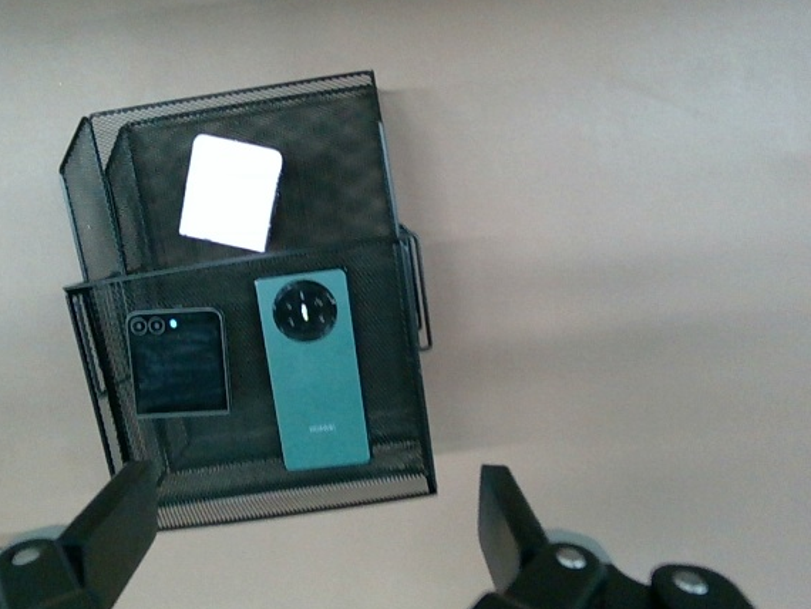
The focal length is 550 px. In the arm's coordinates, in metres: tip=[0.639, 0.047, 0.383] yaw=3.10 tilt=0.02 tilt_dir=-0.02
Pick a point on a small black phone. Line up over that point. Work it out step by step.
Small black phone: pixel (177, 346)
Going straight down, the gripper lands at: (349, 320)
Gap right in the picture ≈ -0.129 m
Gap up in the picture ≈ -0.018 m
Picture right, in the arm's axes = (cos(yaw), sin(yaw)) = (cos(3.10), sin(3.10)) = (-0.999, 0.042)
Picture up, in the arm's axes = (-sin(yaw), cos(yaw)) = (-0.042, -0.999)
Move = gap right × picture right + gap up × picture up = -0.129 × (-0.999, 0.042) + (-0.018) × (-0.042, -0.999) = (0.130, 0.013) m
New position = tip + move = (0.639, 0.047) + (0.130, 0.013) = (0.769, 0.060) m
Distance to move = √(0.130² + 0.013²) = 0.131 m
Lined up before the move (within 0.02 m)? 0.131 ≥ 0.02, so no
